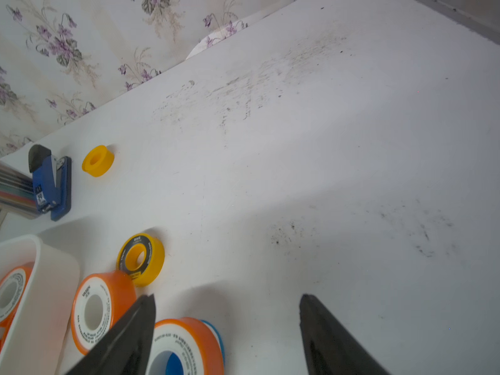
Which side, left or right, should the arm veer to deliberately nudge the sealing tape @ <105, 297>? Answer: left
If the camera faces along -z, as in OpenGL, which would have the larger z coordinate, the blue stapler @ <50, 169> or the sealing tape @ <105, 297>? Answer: the sealing tape
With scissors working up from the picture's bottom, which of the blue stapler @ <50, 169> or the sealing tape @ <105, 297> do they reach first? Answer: the sealing tape
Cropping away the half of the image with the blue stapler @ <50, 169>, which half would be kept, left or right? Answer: right
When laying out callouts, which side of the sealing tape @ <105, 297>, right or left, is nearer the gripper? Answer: right
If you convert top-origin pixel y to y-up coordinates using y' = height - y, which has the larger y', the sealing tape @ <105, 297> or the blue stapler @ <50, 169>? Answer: the blue stapler
